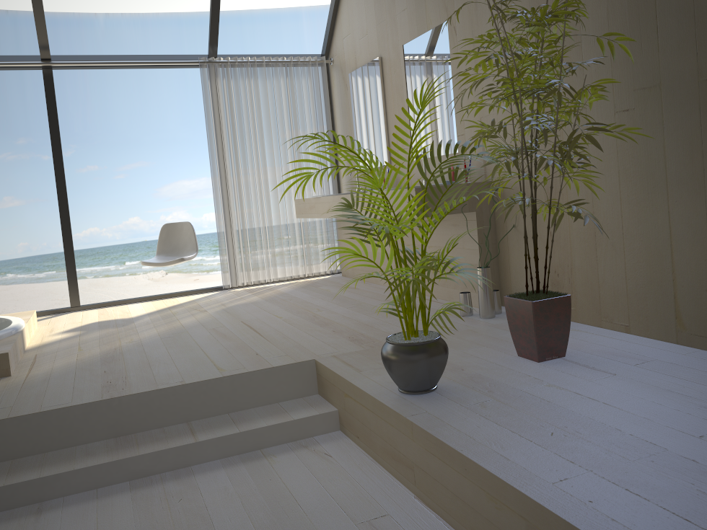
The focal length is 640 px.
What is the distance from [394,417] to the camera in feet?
7.50

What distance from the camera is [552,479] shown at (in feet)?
5.45

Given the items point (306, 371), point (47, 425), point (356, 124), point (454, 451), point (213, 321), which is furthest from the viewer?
point (356, 124)

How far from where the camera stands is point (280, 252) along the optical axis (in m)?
5.97

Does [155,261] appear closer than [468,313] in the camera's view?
No

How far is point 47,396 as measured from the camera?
288 centimetres

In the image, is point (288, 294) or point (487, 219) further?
point (288, 294)

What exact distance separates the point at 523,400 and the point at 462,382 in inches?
12.4

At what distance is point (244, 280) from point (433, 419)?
395 cm

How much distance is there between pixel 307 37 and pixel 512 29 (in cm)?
1388

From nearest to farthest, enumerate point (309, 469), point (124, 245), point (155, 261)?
point (309, 469), point (155, 261), point (124, 245)

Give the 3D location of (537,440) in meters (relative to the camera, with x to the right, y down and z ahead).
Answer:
(0.54, 0.52, 1.91)

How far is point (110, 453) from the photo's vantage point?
261 centimetres

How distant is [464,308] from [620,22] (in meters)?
1.72

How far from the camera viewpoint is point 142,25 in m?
15.0

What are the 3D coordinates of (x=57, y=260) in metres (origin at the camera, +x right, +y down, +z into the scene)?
(-6.79, -0.10, 14.68)

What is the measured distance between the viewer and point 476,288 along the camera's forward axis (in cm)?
395

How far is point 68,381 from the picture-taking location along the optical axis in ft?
10.2

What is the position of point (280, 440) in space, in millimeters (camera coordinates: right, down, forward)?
(-313, 750, 2772)

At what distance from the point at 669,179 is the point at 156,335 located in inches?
119

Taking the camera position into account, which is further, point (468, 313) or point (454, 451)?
point (468, 313)

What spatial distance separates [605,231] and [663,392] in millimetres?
1058

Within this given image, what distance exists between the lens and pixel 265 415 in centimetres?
288
